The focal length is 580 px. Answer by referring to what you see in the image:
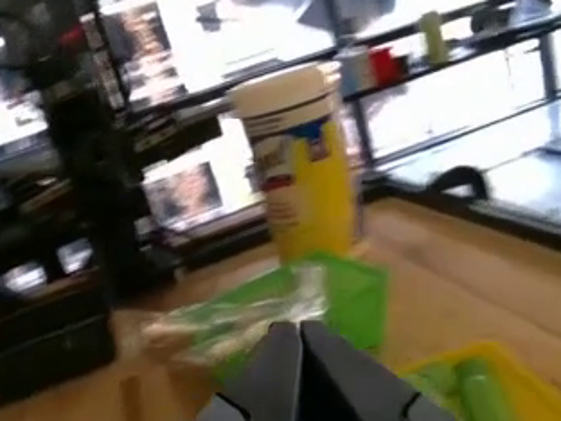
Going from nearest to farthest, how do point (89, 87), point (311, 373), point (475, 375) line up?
point (311, 373), point (475, 375), point (89, 87)

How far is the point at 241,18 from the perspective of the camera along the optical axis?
3.57m

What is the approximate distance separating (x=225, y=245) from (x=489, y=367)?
1.639 ft

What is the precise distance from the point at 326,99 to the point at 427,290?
215 mm

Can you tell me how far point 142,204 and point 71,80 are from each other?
0.580 feet

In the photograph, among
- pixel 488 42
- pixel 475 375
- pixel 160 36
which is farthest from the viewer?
pixel 160 36

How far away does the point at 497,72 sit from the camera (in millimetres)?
3751

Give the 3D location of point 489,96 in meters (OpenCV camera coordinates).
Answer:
(1.308, -0.711, 3.759)

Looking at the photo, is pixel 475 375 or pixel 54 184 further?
pixel 54 184

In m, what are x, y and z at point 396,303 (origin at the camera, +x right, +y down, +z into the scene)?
(0.102, 0.082, 0.518)

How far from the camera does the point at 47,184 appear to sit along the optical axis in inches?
22.40

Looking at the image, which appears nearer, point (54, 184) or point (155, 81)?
point (54, 184)

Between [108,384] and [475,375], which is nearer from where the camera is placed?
[475,375]

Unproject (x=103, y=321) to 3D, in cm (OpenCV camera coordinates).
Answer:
(-17.3, 10.8, 55.4)

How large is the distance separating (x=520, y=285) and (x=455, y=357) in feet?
0.64

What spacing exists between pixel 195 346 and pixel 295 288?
0.334ft

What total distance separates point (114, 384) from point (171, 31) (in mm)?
3216

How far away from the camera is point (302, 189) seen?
1.957ft

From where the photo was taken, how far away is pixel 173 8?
135.64 inches

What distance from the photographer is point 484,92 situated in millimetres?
3746

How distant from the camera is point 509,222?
23.23 inches

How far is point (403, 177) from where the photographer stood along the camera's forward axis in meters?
0.82

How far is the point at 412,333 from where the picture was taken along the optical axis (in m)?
0.46
